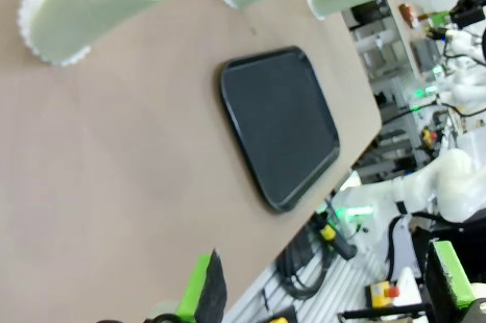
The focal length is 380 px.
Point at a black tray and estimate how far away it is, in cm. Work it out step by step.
Position in the image: (273, 99)
Edges: (256, 56), (308, 187)
Apparent size = √((308 − 256)² + (187 − 56)²) = 141 px
Physical size ≈ 26.0 cm
Depth = focal length × physical size ÷ apparent size = 380 × 26.0 ÷ 141 = 70.1 cm
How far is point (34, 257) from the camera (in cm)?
26.7
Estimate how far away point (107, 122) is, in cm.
38.2
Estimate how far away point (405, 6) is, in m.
2.397
